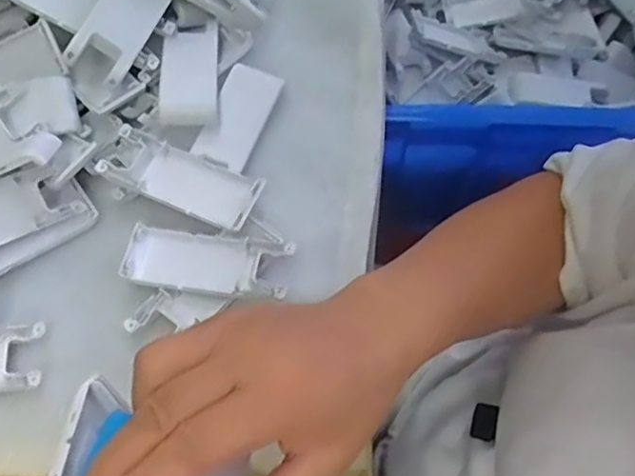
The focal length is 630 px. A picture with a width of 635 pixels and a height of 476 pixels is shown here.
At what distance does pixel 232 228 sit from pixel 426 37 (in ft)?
1.128

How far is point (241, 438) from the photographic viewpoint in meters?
0.226

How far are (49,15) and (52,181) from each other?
0.376 feet

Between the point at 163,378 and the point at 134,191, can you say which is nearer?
the point at 163,378

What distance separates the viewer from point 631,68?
0.639m

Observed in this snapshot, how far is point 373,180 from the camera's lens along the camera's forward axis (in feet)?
1.474

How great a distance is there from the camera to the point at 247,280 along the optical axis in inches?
15.45

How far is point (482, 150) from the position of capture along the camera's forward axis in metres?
0.570

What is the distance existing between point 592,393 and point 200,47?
34.7 centimetres

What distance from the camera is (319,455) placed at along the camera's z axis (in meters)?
0.248

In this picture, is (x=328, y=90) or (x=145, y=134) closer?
(x=145, y=134)

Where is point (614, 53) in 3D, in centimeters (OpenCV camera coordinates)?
(30.0, -18.6, 63.8)

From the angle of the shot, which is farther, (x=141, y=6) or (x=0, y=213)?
(x=141, y=6)

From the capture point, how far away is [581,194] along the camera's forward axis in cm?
33.0

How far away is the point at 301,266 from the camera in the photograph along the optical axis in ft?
1.338

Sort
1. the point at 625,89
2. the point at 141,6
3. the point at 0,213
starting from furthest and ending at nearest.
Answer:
the point at 625,89 → the point at 141,6 → the point at 0,213

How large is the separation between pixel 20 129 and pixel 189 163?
11.6cm

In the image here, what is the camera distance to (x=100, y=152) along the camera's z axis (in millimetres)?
444

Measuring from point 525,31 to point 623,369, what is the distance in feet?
1.546

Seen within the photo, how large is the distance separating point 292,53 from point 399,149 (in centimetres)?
15.9

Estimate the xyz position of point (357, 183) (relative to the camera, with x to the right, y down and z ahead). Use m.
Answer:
(0.028, -0.038, 0.445)

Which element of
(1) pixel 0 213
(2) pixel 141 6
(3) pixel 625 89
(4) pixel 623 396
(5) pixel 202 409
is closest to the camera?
(5) pixel 202 409

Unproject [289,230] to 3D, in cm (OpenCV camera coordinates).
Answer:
(-1.8, -0.5, 42.2)
